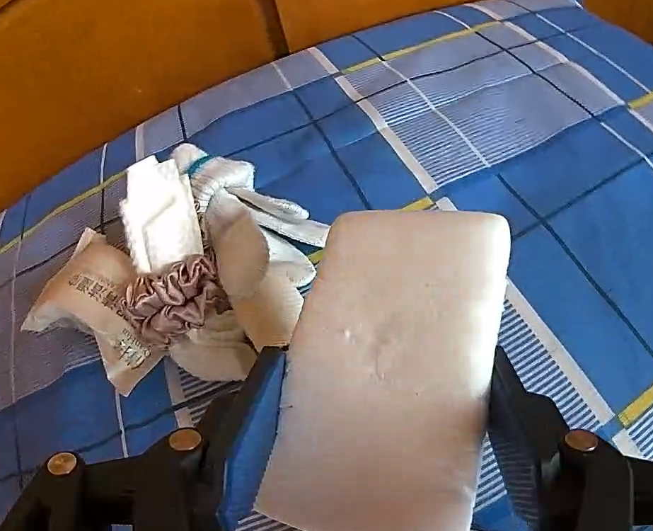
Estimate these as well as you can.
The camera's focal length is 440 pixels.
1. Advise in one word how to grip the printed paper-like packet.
gently
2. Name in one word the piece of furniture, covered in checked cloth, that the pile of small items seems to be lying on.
bed
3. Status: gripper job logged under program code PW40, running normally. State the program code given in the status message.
program code PW40
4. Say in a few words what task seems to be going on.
picking up items from a bed
5. Length of the straight line joining the spot at (390, 381) and the pink scrunchie at (175, 300)?
0.116 m
